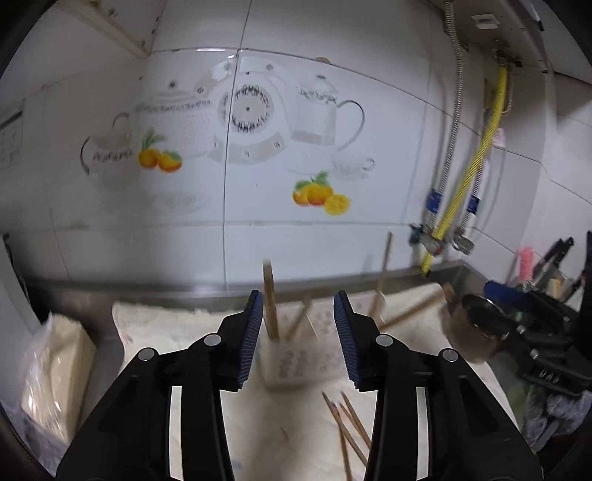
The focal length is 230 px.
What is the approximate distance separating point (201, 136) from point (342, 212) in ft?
0.80

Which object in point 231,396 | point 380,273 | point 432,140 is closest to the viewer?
point 231,396

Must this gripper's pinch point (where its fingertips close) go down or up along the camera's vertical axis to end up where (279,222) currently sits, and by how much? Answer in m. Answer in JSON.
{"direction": "up", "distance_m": 0.060}

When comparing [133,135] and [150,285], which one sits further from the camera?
[150,285]

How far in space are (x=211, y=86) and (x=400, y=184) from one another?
34.7 centimetres

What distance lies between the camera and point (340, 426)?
25.1 cm

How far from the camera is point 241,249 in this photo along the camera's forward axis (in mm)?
345

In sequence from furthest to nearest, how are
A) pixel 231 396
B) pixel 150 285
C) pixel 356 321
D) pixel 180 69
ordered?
pixel 150 285 > pixel 231 396 > pixel 180 69 > pixel 356 321

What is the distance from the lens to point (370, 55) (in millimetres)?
254

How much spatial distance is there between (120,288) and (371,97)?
511 millimetres

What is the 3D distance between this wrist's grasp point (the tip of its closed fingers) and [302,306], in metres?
0.19

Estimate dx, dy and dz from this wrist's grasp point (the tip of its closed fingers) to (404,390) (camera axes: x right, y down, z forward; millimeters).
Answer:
(33, 12, -78)

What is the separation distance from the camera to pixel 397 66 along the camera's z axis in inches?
10.64

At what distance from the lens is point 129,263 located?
11.58 inches

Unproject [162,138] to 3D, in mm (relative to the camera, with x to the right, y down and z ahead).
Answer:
(-175, -130, 236)

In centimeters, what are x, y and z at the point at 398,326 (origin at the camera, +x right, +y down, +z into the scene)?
(22.8, 20.0, 45.8)

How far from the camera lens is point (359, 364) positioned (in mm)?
71

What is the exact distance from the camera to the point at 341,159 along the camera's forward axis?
1.065 ft

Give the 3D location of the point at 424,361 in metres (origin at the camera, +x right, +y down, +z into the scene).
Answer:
(0.046, 0.045, 0.065)

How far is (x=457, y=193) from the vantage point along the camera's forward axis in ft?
1.28

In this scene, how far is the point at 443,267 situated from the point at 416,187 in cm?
26.4

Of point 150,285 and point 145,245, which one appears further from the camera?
point 150,285

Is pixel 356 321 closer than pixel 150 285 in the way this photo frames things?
Yes

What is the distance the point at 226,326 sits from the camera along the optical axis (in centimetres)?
9.2

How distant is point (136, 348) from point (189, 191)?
0.936 ft

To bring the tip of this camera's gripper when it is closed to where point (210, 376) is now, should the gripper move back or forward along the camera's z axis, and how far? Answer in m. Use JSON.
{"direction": "back", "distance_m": 0.071}

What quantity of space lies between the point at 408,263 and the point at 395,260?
5.1 cm
